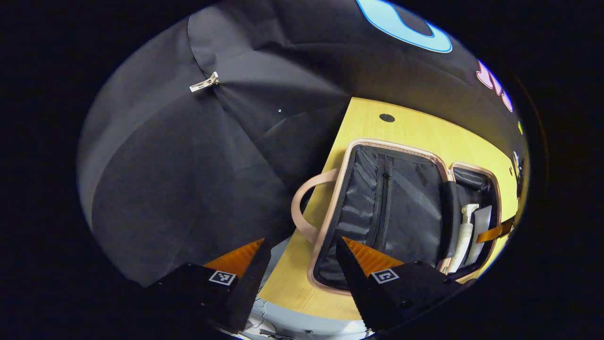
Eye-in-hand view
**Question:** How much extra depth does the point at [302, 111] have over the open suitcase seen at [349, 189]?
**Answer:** 31.7 cm

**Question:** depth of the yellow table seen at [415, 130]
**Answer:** 38.9 cm

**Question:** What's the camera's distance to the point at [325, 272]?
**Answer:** 16.6 cm

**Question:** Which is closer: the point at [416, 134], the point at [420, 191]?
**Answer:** the point at [420, 191]

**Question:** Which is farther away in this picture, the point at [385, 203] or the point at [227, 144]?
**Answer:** the point at [227, 144]

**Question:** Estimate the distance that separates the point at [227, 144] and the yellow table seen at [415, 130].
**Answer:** 61.5 cm

